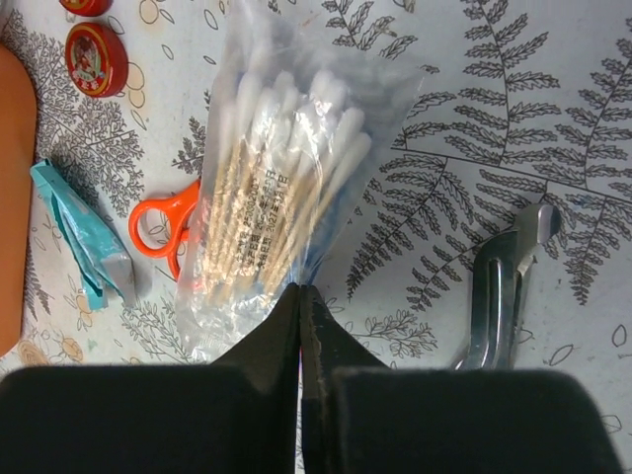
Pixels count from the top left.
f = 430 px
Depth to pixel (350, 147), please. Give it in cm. 12.6cm.
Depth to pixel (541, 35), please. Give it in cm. 9.8cm.
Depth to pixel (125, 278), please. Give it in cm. 18.8cm.
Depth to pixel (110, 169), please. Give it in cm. 18.0cm.
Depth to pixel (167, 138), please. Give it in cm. 15.9cm.
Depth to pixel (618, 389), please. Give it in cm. 11.6cm.
